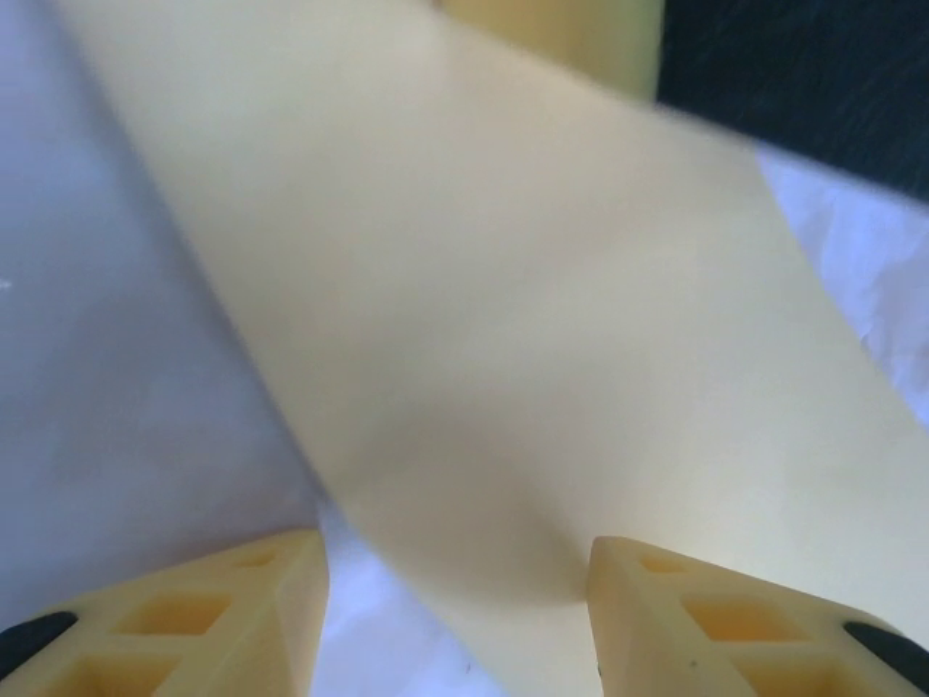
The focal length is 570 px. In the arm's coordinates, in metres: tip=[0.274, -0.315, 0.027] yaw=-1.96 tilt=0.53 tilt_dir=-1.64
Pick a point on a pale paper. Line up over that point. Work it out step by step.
Pale paper: at (530, 311)
Spot straight below the gripper: (428, 525)
Offset right in the picture ≈ 0.019 m
Offset up in the picture ≈ 0.038 m
Picture right, in the arm's axes = (cos(yaw), sin(yaw)) = (cos(-1.96), sin(-1.96)) = (-0.379, -0.925)
Picture up, in the arm's axes = (-sin(yaw), cos(yaw)) = (0.925, -0.379)
Move = offset right × picture right + offset up × picture up = 0.019 × (-0.379, -0.925) + 0.038 × (0.925, -0.379) = (0.028, -0.032) m
Goal = tip + move = (0.274, -0.315) + (0.028, -0.032) = (0.302, -0.347) m
Length of the move = √(0.028² + (-0.032)²) = 0.043 m
Lined up before the move (within 0.02 m)? 0.043 ≥ 0.02, so no
